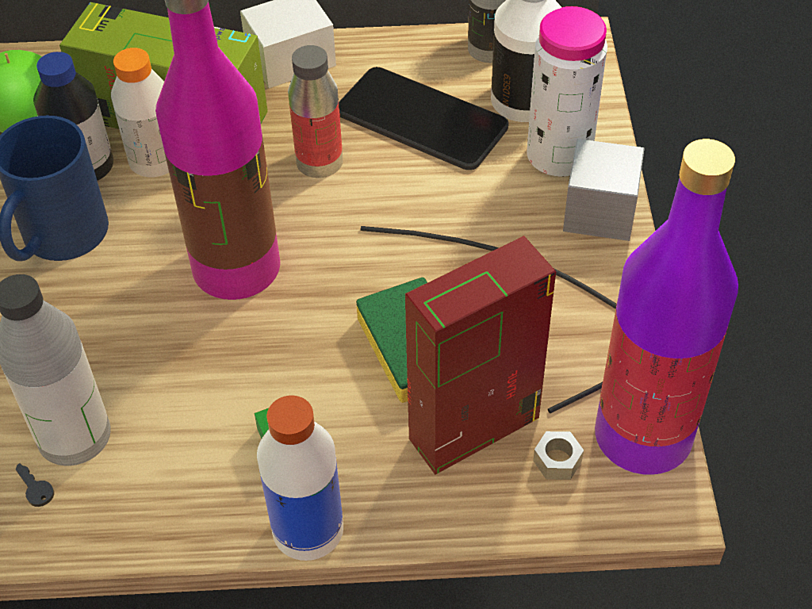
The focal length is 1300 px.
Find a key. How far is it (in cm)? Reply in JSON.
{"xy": [35, 488], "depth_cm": 97.8}
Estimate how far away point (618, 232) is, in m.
1.119
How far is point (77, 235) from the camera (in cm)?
110.5
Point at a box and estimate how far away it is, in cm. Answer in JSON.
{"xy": [287, 34], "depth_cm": 122.2}
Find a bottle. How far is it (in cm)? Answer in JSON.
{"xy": [670, 323], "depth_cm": 83.6}
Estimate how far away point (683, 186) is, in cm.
77.9
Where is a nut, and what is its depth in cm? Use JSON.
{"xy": [560, 444], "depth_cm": 98.9}
